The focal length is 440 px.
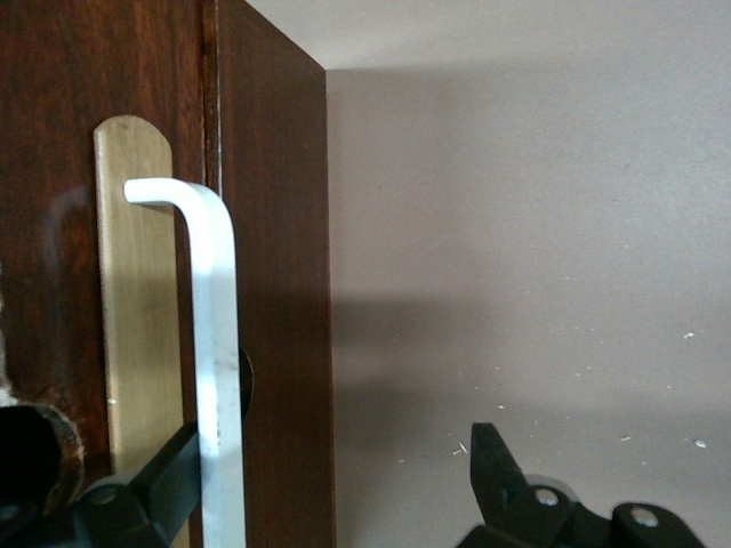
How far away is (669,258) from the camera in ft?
0.726

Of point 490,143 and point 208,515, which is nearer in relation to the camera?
point 208,515

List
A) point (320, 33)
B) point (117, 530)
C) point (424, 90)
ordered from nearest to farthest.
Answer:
point (117, 530) < point (424, 90) < point (320, 33)

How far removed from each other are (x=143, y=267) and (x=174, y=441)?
56 millimetres

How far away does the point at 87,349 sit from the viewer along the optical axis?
0.422 ft

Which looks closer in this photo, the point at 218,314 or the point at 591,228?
the point at 218,314

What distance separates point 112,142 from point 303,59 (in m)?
0.151

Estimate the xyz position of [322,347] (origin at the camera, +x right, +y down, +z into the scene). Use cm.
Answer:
(-2.9, 4.3, 28.0)

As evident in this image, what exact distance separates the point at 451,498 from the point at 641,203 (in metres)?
0.200

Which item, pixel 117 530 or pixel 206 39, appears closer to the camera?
pixel 117 530

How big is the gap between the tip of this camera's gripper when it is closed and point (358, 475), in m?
0.145

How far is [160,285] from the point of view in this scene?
0.151 metres

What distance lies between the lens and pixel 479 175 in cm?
25.2

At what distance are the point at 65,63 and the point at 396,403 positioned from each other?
0.233 meters

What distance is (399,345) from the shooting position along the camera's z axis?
10.87 inches

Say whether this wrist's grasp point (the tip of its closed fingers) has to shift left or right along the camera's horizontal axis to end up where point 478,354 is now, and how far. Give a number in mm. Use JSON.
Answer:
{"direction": "right", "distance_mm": 74}

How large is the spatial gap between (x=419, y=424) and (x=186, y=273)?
0.176m

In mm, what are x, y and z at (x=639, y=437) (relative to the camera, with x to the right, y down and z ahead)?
(142, 84, 231)

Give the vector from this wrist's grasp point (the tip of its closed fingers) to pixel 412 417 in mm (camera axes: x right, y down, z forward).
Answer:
(38, 24, 112)

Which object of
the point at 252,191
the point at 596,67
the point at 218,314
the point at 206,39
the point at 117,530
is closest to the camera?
the point at 117,530

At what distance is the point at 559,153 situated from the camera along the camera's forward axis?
237 millimetres

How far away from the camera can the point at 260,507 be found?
21.1 centimetres

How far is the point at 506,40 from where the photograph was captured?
24.2 centimetres

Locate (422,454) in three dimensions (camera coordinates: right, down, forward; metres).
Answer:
(0.033, 0.110, 0.276)

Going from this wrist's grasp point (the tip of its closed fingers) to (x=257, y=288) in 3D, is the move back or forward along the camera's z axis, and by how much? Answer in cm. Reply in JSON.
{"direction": "forward", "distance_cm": 4.6}

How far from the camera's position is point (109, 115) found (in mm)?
135

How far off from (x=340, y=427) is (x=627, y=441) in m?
0.168
